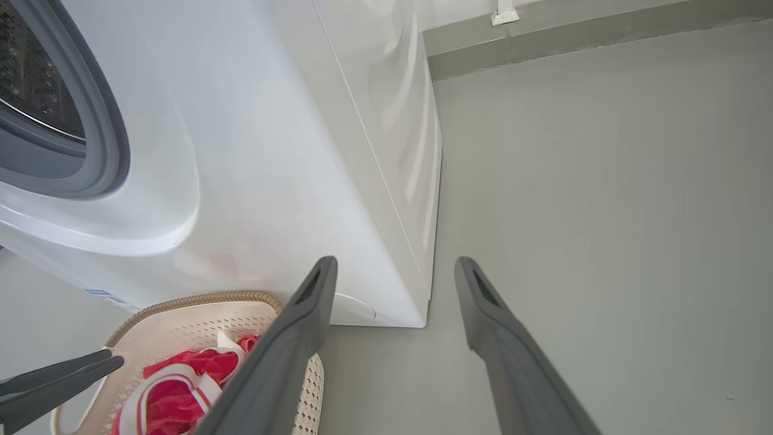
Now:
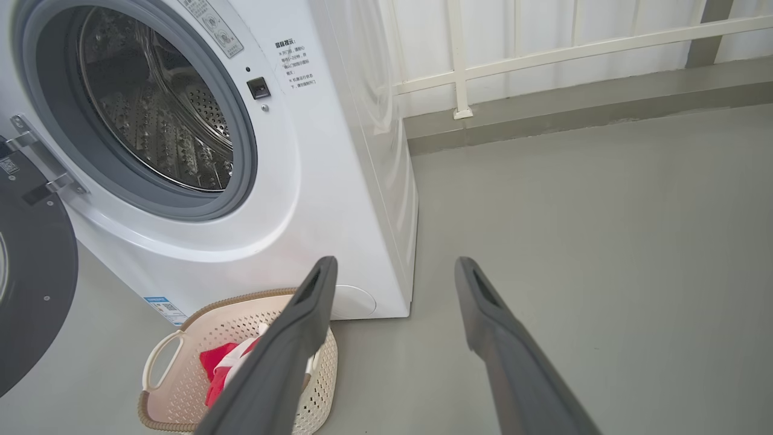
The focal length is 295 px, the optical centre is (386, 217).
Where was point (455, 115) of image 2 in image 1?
[494, 19]
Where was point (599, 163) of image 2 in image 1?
[713, 84]
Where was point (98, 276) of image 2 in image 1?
hidden
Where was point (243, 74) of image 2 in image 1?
out of view
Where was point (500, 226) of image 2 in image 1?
[564, 182]
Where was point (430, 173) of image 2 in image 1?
[457, 105]
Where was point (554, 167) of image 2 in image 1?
[642, 90]
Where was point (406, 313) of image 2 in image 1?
[421, 321]
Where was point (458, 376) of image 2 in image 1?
out of view
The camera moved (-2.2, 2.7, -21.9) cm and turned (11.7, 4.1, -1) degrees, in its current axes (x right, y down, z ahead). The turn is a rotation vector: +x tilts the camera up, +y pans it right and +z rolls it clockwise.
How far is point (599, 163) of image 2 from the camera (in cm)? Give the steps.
Match in image 1: (713, 84)
Lens distortion: too large to triangulate
Depth by eye ≈ 82.8 cm
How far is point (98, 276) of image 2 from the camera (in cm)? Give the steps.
Match in image 1: hidden, so can't triangulate
Depth by eye ≈ 100.7 cm
